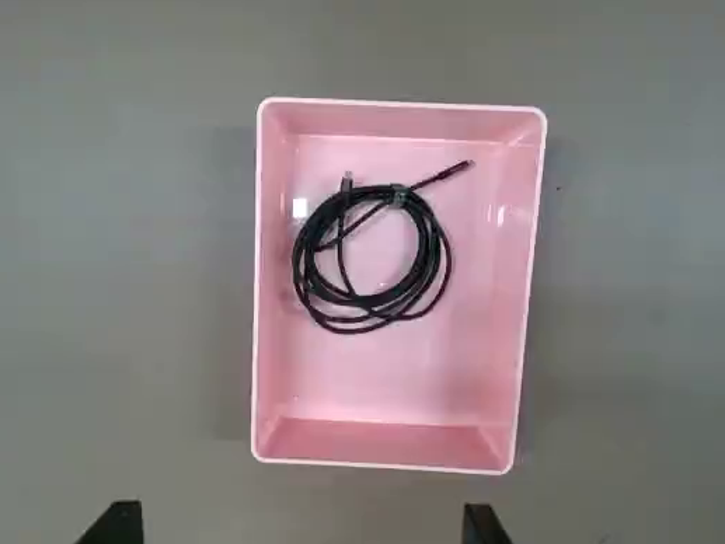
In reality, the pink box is 0.244 m wide.
